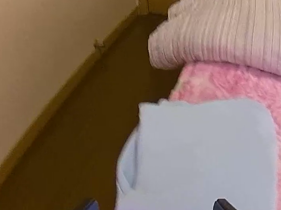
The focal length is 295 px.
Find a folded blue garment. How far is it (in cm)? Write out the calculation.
Location: (201, 165)
Opposite edges: (117, 167), (276, 171)
Size in pixels = sqrt((276 - 117)^2 + (171 - 167)^2) = 159 px
Actual size: about 24.3 cm
Depth = focal length * actual size / size in pixels = 295 * 24.3 / 159 = 45.1 cm
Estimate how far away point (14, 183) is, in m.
1.292
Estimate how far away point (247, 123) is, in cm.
48.1
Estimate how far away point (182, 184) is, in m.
0.395
